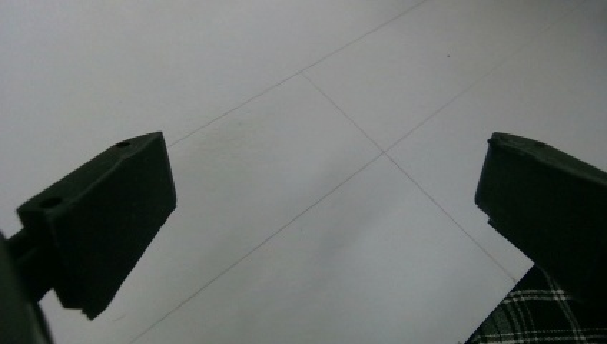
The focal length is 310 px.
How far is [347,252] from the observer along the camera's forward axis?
0.182m

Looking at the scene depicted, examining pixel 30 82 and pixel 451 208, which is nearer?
pixel 451 208

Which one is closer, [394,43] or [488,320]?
[488,320]

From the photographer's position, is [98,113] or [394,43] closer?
[98,113]

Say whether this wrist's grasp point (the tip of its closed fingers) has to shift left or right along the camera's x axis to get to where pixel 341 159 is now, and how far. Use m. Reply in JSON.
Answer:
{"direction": "right", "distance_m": 0.021}

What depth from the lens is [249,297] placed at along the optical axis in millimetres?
170

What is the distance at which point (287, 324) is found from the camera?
16.4cm

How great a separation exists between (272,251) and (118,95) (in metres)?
0.166

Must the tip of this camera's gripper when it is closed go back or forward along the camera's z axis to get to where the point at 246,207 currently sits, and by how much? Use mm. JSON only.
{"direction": "forward", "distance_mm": 86}

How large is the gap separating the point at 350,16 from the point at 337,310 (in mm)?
240

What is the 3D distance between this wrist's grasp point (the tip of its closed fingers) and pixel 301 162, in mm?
101

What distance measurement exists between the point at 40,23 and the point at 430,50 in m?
0.329

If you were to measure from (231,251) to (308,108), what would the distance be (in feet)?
0.375

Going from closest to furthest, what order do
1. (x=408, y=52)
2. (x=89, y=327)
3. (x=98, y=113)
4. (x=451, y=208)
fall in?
(x=89, y=327)
(x=451, y=208)
(x=98, y=113)
(x=408, y=52)

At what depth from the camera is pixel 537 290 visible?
17.2 cm

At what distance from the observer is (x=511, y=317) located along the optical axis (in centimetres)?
16.6

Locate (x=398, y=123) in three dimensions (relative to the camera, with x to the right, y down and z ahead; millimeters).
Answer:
(69, -35, 225)

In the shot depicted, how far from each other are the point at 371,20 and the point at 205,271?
0.799 feet

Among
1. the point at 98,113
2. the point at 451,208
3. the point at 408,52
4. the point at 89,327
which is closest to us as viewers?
the point at 89,327

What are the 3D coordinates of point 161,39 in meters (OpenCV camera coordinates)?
(-0.119, -0.111, 0.257)

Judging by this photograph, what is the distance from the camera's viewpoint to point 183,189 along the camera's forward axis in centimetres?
19.7

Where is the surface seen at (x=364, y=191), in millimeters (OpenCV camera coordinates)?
(39, 12, 200)

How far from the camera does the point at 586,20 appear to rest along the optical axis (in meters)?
0.280

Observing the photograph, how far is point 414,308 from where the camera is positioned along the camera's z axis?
0.169m

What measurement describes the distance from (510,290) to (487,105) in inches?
5.26

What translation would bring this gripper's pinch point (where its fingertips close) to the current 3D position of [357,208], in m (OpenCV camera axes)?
(0.029, 0.027, 0.087)

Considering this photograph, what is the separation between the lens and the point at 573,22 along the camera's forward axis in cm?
27.9
